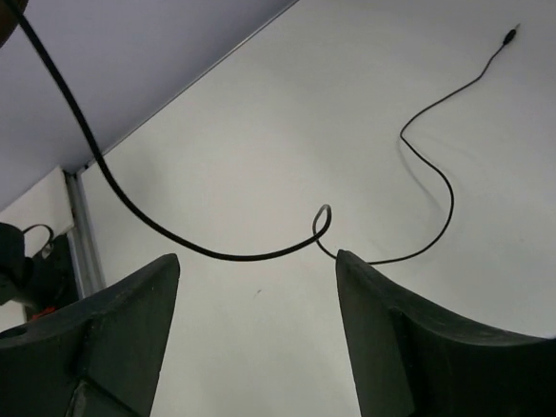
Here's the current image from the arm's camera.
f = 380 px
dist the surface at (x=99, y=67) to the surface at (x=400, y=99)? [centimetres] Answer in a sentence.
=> From the surface at (x=99, y=67) to the surface at (x=400, y=99) it is 51.7 cm.
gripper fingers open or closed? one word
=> Open
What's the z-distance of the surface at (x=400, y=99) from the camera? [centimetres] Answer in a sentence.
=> From where the picture was taken, the surface at (x=400, y=99) is about 47.4 cm away.
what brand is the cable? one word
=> Can't tell
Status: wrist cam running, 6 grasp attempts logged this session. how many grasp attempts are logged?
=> 6 grasp attempts
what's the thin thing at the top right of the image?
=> It's the end of a black cable with a small plug on it.
